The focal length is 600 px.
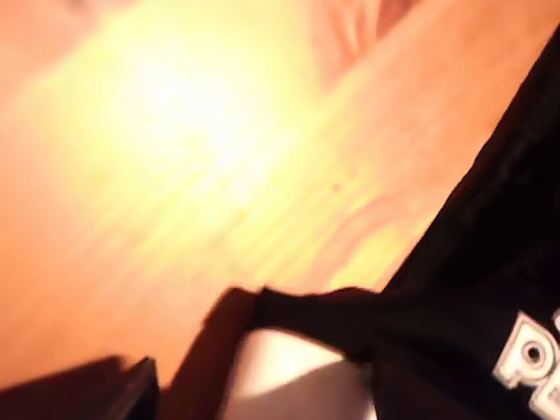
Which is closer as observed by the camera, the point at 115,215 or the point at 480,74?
the point at 115,215

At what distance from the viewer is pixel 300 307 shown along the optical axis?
14.3 centimetres

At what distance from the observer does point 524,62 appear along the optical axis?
0.647 ft

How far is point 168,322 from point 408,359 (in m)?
0.058

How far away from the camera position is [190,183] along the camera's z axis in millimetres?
149

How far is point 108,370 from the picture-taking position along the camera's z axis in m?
0.141

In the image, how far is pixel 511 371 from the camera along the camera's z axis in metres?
0.139

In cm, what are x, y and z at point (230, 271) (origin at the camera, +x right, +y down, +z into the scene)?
(-1.3, 1.6, 15.5)

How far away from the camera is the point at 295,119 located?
16.3 centimetres

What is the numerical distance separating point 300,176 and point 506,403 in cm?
7.4

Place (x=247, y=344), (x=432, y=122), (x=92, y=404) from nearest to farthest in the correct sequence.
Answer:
(x=92, y=404) → (x=247, y=344) → (x=432, y=122)

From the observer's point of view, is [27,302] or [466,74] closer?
[27,302]

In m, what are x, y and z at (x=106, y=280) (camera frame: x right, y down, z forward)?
(-0.041, 0.017, 0.140)

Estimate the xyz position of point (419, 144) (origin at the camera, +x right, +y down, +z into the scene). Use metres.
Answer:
(0.041, -0.019, 0.181)

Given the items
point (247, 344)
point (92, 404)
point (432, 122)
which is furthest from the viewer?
point (432, 122)

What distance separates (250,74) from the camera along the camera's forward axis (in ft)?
0.513

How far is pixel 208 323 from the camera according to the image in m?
0.152

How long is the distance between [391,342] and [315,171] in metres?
0.051

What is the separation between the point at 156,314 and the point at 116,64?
60 millimetres

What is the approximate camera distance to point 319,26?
0.543 feet

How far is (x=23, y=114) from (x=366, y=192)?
0.302 feet

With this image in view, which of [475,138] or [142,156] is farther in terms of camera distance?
[475,138]
